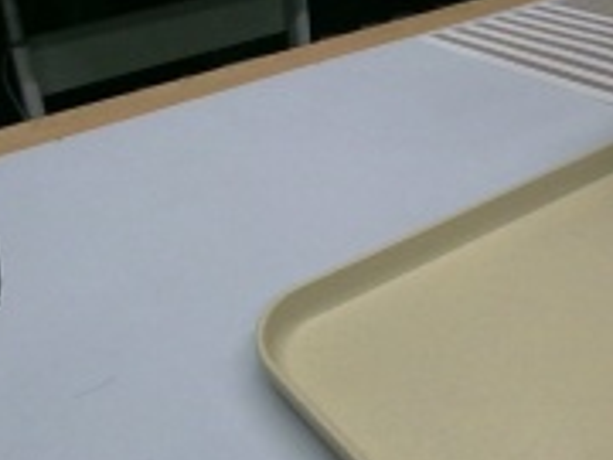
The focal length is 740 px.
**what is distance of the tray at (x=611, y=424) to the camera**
239 mm

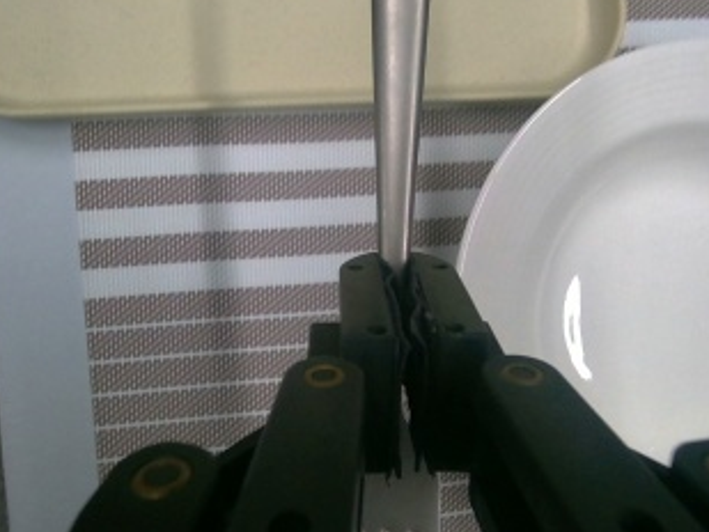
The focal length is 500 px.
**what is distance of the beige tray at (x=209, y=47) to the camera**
191 mm

